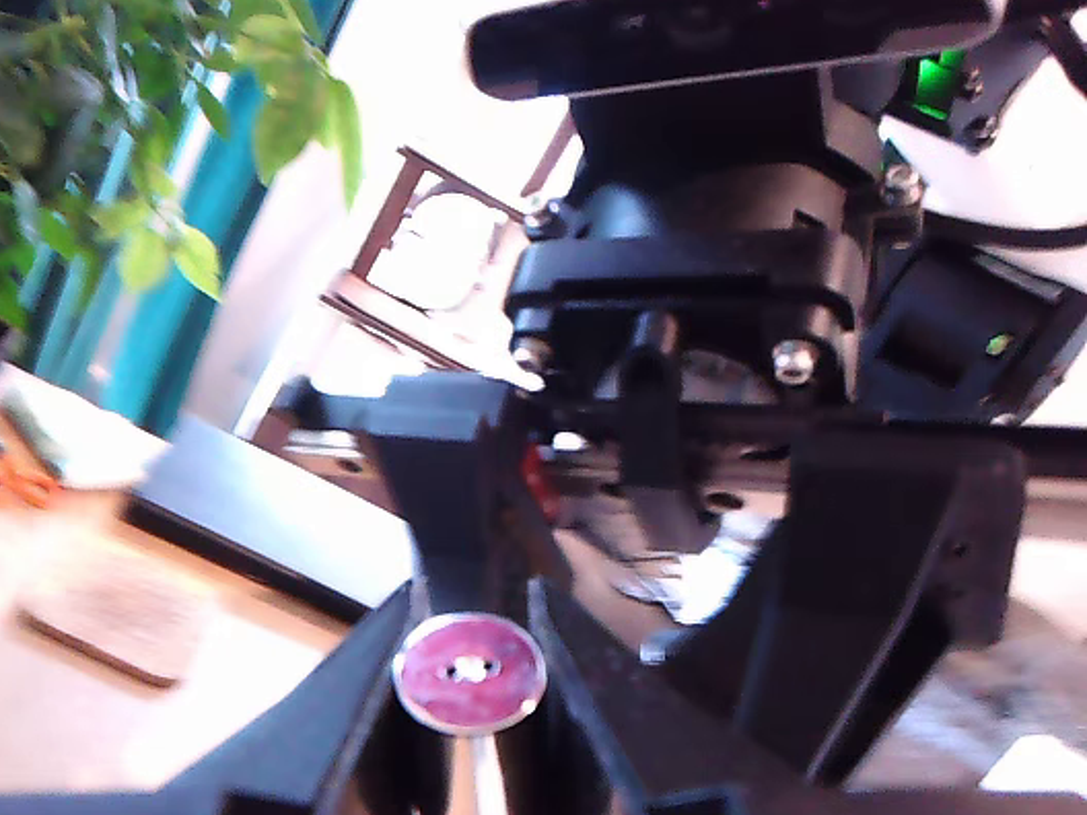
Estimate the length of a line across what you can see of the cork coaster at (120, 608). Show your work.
Real span ≈ 9.7 cm
Edge pixels: (45, 572), (198, 643)
Span in pixels = √((198 − 45)² + (643 − 572)²) = 169 px
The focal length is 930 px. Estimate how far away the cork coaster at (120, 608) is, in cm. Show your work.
Distance = focal length × real span / span in pixels = 930 × 9.7 / 169 = 53.4 cm
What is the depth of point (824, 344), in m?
0.161
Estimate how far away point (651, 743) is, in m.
0.086
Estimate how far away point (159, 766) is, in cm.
46.2
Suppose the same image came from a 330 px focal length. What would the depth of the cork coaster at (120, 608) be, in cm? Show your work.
Distance = focal length × real span / span in pixels = 330 × 9.7 / 169 = 18.9 cm
